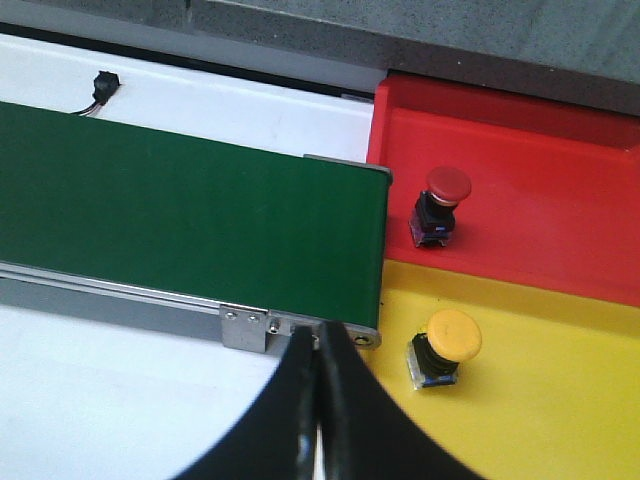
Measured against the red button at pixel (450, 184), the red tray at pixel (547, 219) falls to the right in the image.
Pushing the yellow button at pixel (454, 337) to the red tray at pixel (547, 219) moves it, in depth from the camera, farther
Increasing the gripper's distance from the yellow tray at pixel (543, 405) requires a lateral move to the left.
